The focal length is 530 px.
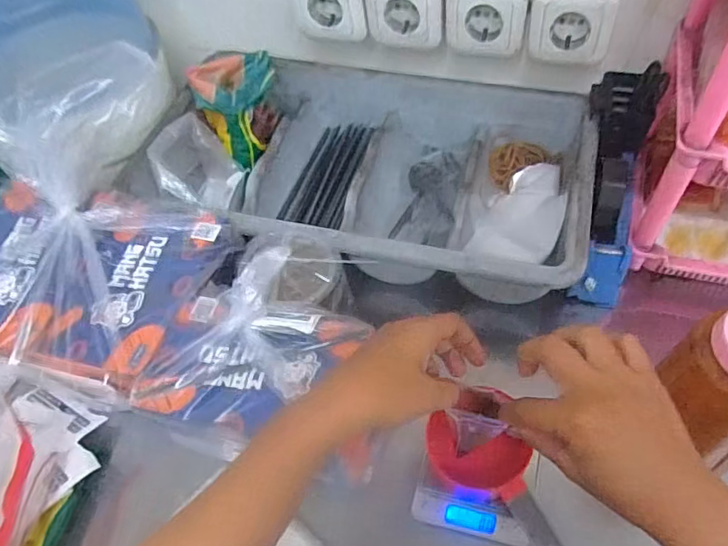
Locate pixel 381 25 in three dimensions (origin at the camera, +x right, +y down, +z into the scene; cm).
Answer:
(2.2, -26.3, 59.4)

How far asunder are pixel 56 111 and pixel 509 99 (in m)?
0.47

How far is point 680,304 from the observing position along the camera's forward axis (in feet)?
1.85

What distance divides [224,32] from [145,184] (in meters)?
0.24

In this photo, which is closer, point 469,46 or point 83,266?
point 83,266

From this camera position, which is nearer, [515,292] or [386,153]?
[515,292]

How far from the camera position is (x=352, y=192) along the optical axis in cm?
60.0

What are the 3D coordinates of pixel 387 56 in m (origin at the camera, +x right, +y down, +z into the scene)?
(0.032, -0.261, 0.669)

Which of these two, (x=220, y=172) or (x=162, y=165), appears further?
(x=220, y=172)

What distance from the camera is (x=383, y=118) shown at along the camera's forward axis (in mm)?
720

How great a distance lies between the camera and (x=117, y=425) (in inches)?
21.86

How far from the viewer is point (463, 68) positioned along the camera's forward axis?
0.65 metres

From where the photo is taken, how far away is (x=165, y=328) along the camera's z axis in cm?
47.4

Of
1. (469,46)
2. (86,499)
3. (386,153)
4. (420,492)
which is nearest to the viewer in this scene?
(420,492)

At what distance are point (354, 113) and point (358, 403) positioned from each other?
519mm

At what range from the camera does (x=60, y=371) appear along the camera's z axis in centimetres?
46.6

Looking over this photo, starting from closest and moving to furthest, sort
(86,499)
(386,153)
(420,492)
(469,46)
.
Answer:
1. (420,492)
2. (86,499)
3. (469,46)
4. (386,153)

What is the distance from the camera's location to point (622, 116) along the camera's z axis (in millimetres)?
618

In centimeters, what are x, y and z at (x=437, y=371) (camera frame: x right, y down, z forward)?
(5.5, 7.3, 38.3)

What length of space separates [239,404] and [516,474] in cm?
23.8

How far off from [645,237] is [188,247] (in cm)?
45.0

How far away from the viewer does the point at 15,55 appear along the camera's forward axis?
0.55 metres

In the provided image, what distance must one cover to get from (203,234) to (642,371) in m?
0.41
